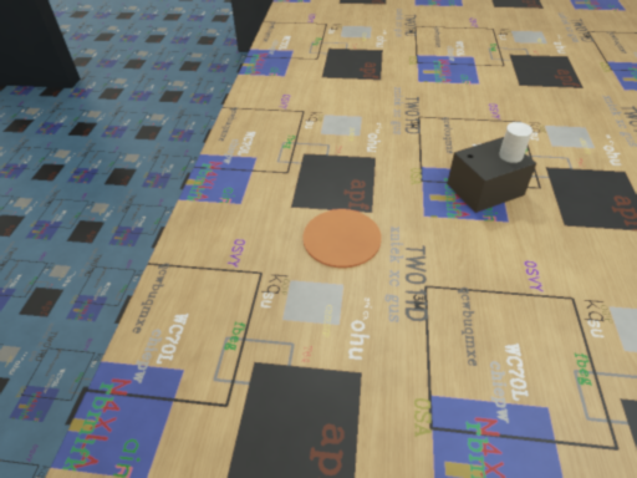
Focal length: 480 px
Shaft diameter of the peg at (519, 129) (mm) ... 29
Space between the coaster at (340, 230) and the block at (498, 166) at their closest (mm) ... 127
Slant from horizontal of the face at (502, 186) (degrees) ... 90
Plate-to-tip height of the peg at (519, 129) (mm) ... 40
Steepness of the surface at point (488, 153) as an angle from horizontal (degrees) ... 0
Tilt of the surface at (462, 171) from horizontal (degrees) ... 89
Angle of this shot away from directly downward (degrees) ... 44
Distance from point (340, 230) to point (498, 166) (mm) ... 214
